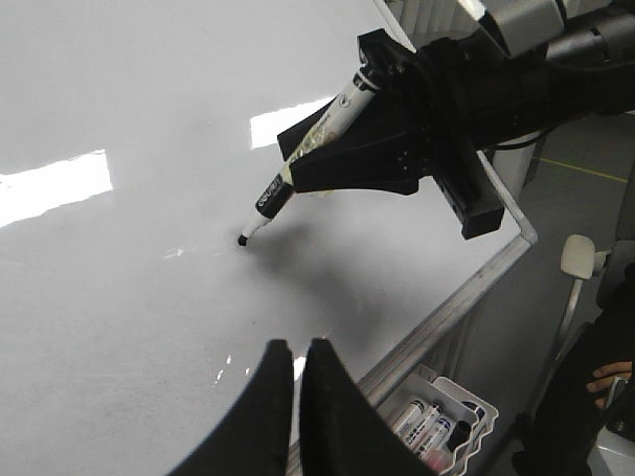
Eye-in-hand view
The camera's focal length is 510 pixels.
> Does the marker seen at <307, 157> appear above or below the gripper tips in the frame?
above
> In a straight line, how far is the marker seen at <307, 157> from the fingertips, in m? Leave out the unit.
0.202
